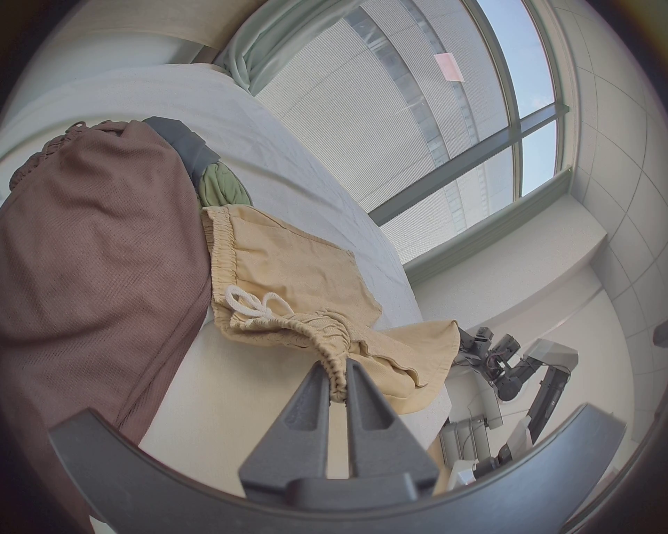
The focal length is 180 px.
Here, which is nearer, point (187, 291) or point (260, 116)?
point (187, 291)

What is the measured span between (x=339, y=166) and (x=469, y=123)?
1.148 metres

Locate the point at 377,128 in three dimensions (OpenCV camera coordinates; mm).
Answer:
(307, -960, 1034)

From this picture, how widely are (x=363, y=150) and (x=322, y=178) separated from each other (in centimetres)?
55.2

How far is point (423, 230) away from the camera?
5.624 ft

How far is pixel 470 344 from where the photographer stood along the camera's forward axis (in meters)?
0.363

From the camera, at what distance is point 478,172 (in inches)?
49.07

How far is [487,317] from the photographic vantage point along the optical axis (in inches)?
60.37

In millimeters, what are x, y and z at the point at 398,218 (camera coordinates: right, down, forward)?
(603, -447, 1568)

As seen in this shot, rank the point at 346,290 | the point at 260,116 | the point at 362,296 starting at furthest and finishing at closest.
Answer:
1. the point at 260,116
2. the point at 362,296
3. the point at 346,290

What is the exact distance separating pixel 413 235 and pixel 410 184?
0.539 meters

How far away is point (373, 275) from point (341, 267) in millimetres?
257

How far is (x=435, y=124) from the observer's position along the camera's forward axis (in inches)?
39.97

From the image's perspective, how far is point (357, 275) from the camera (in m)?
0.559

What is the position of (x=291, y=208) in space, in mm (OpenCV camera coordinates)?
(-107, -151, 447)

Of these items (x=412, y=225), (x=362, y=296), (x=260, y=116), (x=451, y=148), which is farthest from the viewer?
(x=412, y=225)

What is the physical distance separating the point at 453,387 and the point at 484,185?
254.9 centimetres

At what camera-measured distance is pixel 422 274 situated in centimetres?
201.2

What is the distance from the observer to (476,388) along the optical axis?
1.705 m

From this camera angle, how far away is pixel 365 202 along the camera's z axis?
1.527 m

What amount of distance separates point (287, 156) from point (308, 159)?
265 mm

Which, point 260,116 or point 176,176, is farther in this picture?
point 260,116

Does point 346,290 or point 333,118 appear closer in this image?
point 346,290
